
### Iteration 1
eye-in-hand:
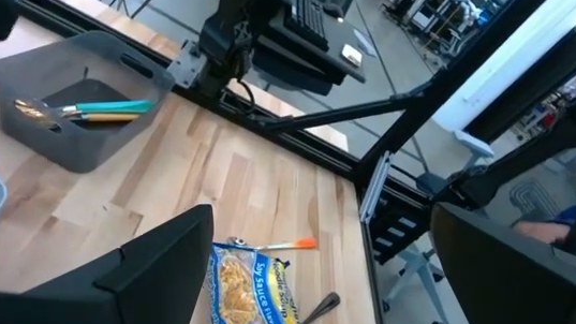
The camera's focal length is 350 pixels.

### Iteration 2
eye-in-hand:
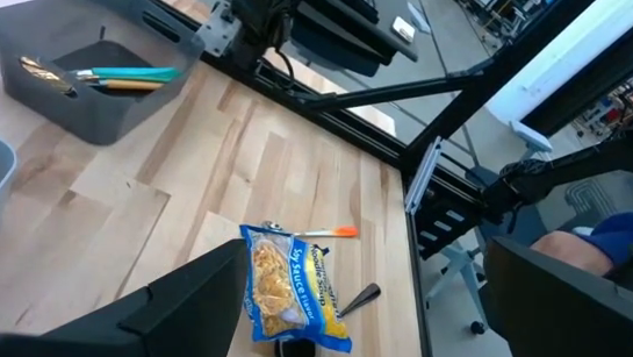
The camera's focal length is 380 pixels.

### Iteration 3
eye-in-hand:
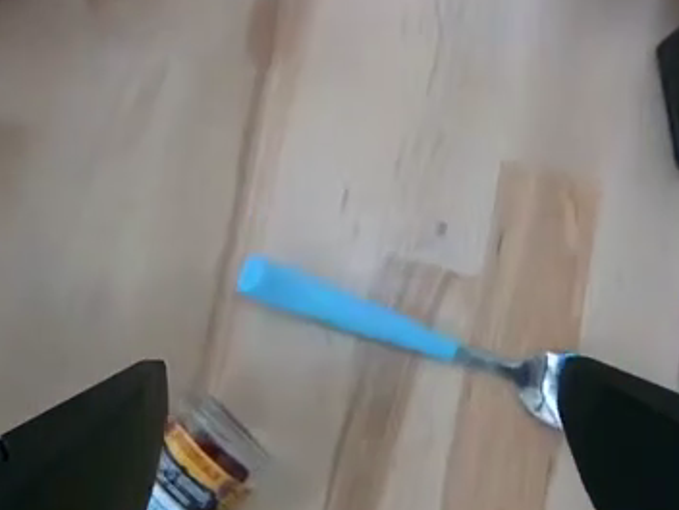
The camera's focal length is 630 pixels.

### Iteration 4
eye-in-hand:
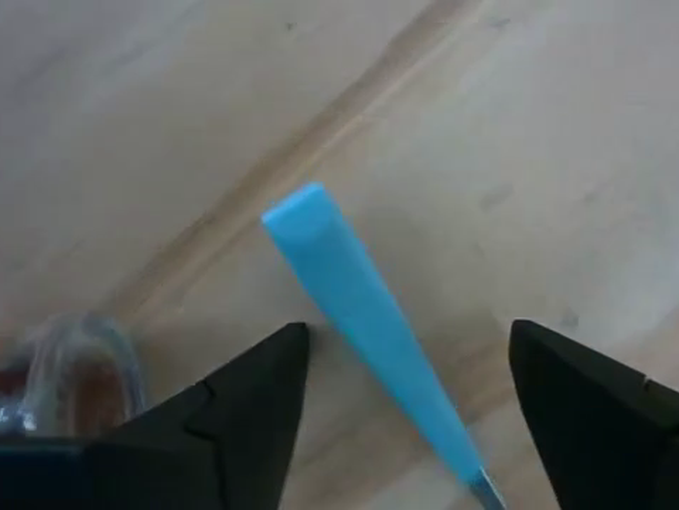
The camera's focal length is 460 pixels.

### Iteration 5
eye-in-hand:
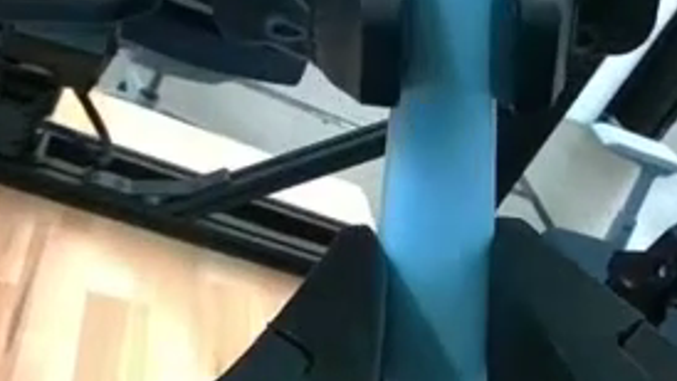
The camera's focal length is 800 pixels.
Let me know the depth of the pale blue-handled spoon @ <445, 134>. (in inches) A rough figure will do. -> 4
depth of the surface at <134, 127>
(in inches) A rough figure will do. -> 29
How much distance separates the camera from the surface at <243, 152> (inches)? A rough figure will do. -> 32
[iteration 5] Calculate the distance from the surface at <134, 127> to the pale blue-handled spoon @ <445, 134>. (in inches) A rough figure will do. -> 26
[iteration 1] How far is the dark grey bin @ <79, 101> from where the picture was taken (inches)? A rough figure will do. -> 20
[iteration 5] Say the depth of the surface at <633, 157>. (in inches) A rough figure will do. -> 74
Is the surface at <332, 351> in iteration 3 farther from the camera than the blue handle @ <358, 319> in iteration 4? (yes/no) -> Yes
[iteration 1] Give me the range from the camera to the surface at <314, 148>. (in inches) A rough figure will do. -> 30
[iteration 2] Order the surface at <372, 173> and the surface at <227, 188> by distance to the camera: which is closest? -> surface at <227, 188>
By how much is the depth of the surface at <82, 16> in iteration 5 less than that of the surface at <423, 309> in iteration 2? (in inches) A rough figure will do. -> 15
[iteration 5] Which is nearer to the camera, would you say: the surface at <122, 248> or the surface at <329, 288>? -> surface at <329, 288>
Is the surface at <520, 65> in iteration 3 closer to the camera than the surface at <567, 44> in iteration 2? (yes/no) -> Yes
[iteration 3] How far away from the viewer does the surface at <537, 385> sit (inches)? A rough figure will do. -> 10
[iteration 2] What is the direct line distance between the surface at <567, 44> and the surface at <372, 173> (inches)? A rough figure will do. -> 167
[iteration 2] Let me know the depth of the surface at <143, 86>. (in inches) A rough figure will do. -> 20
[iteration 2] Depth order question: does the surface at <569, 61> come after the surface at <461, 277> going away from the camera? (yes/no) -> Yes
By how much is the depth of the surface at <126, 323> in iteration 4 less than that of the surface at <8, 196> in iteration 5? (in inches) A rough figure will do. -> 19
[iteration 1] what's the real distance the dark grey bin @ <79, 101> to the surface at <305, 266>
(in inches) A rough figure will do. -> 16
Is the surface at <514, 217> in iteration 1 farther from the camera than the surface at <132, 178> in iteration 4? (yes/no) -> Yes
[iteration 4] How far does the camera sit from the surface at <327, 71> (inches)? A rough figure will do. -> 4
